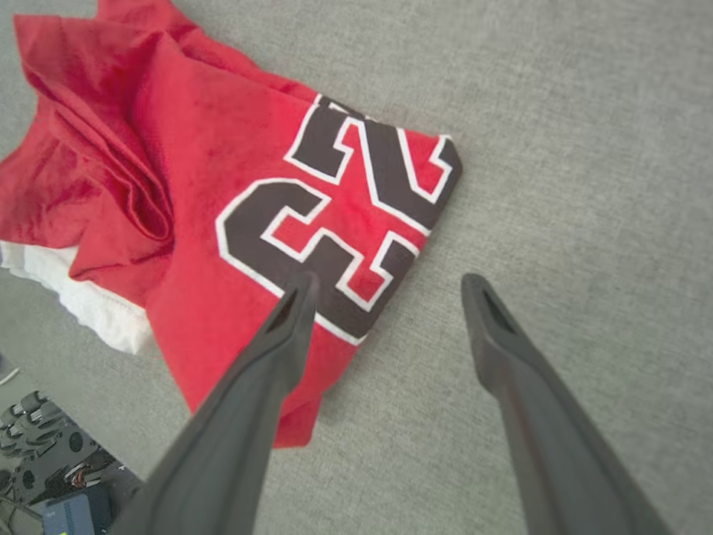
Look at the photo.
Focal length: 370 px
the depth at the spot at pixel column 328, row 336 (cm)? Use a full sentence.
The spot at pixel column 328, row 336 lies at roughly 13.2 centimetres from the camera.
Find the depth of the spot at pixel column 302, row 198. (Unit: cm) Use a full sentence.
The image puts the spot at pixel column 302, row 198 at a depth of 14.4 centimetres.
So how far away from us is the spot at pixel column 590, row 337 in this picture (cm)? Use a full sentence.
The scene depth at the spot at pixel column 590, row 337 is 13.0 centimetres.
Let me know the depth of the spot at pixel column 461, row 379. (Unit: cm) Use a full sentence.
Looking through the camera, the spot at pixel column 461, row 379 is about 14.5 centimetres away.
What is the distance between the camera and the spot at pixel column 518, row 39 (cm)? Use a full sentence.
The distance between the lens and the spot at pixel column 518, row 39 is 15.2 centimetres.
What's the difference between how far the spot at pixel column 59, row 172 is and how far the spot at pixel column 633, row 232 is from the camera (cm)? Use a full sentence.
From the viewpoint, the spot at pixel column 59, row 172 is farther than the spot at pixel column 633, row 232 by approximately 5.3 centimetres.
